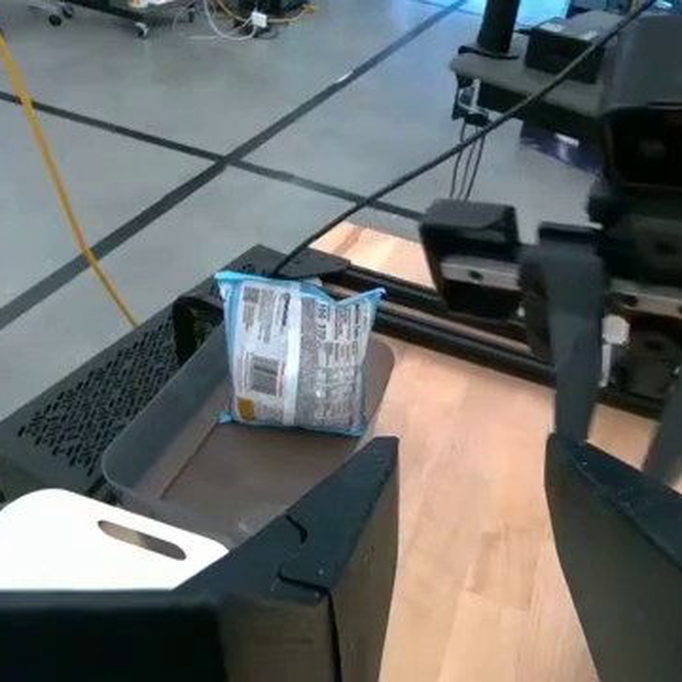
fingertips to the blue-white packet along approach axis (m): 0.325
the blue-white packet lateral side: left
